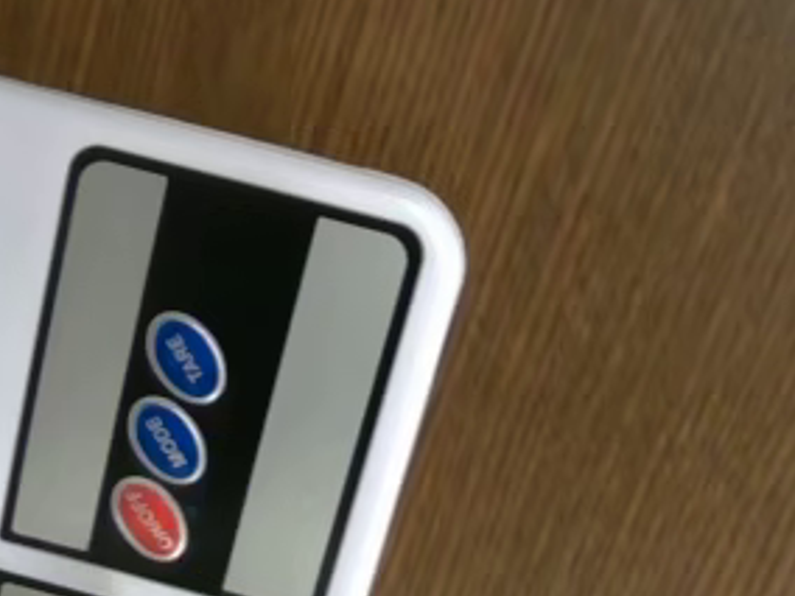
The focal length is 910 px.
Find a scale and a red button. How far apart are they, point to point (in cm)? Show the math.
Scale: at (138, 295), depth ≈ 14.5 cm
Red button: at (144, 510), depth ≈ 15.2 cm
Offset across the image ≈ 3.5 cm
Depth offset = 15.2 - 14.5 = 0.7 cm
Straight-line distance = √(offset across the image² + depth offset²) = √(3.5² + 0.7²) = 3.6 cm
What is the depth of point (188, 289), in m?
0.14
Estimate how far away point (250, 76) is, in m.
0.15
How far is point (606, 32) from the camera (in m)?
0.14
